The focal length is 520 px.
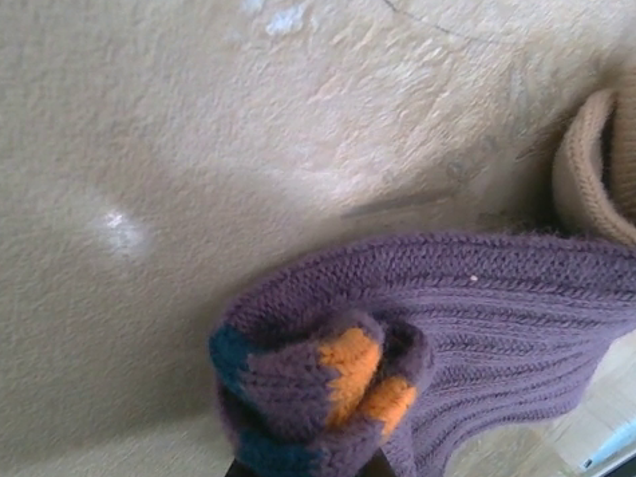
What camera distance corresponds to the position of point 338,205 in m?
0.084

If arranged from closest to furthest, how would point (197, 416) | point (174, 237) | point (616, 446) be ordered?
point (174, 237)
point (197, 416)
point (616, 446)

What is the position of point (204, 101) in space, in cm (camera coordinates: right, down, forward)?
(-1.4, -1.6, 6.3)

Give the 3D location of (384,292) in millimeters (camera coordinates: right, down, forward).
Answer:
(11, 9, 83)

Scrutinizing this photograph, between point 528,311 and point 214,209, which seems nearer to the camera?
point 214,209

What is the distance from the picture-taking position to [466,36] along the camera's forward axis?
8.0cm

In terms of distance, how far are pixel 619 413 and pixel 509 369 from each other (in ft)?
0.722

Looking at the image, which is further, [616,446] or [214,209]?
[616,446]

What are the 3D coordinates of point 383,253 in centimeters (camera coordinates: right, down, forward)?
(1.0, 0.2, 8.2)

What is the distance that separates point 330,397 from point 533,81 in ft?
0.221

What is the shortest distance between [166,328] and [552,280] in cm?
6.4

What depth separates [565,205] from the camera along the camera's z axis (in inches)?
4.12

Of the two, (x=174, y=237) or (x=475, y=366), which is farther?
(x=475, y=366)

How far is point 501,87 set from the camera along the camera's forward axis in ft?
0.297

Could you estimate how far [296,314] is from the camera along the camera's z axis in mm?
78

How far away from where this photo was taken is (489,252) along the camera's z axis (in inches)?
3.41

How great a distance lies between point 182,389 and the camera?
8.6cm

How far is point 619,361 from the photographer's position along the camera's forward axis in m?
0.222

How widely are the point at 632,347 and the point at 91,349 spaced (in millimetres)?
225

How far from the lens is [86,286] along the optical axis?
0.218ft

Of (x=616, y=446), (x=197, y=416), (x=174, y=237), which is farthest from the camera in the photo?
(x=616, y=446)

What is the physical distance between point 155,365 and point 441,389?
0.200 ft

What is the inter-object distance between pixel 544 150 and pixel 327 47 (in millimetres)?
60
